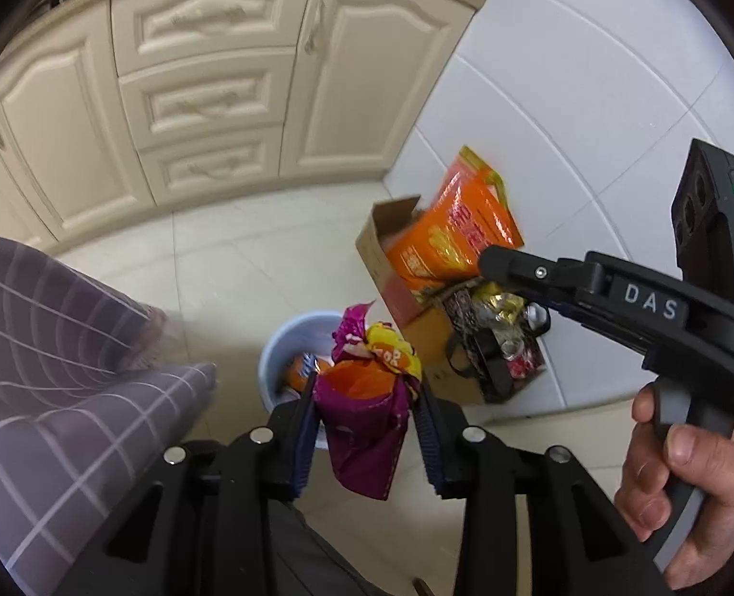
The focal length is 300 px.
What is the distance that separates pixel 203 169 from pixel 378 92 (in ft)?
1.73

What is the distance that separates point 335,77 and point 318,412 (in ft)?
2.49

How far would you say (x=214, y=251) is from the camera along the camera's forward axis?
0.79m

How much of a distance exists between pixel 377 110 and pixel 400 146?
205mm

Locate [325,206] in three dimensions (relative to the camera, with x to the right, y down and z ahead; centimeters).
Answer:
(-14.1, -31.1, 96.7)

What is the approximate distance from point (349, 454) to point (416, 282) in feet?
2.33

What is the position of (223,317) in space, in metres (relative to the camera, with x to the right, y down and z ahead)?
(-0.385, 0.051, 0.728)

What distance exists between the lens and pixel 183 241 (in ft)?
2.52

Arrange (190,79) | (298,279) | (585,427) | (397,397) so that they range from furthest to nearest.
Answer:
(298,279)
(585,427)
(190,79)
(397,397)

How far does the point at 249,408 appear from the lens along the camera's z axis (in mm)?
662

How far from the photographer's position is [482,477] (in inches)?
2.21

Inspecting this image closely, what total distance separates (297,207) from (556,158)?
2.546ft

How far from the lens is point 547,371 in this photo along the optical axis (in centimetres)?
62.5

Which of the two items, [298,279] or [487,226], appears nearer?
[487,226]

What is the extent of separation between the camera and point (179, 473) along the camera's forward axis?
5.3 centimetres

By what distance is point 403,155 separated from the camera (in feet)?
3.05

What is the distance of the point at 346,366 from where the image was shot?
0.11 m

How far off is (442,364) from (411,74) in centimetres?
77.8

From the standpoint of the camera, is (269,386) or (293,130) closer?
(269,386)

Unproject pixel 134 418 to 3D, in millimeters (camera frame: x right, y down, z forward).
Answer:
(-124, 63, 111)

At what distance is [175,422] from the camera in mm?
152

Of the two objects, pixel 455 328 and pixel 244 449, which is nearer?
pixel 244 449

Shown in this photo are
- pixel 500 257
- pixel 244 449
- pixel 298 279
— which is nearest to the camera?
pixel 244 449
